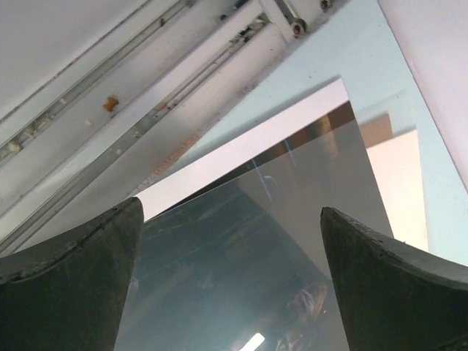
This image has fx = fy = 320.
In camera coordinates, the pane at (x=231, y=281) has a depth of 20.5 centimeters.
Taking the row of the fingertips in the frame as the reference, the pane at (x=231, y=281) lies below it.
